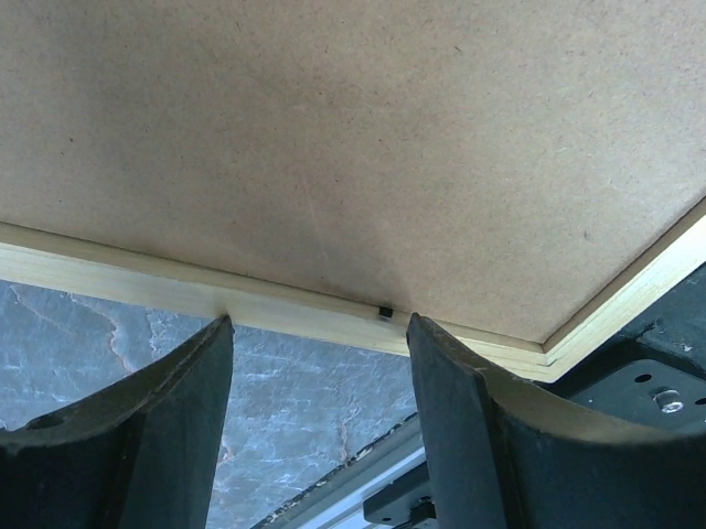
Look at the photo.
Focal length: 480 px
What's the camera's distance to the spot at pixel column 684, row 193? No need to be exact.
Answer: About 13cm from the camera.
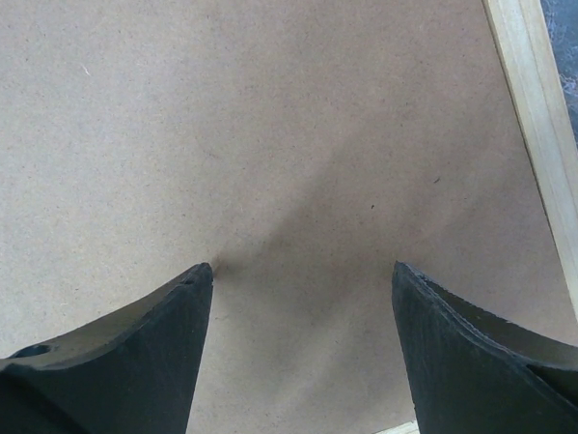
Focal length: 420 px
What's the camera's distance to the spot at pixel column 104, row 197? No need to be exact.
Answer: About 16cm from the camera.
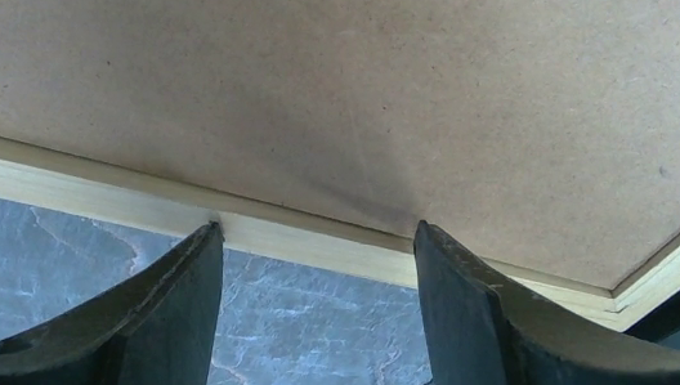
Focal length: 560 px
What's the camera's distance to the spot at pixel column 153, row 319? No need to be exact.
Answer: About 9cm from the camera.
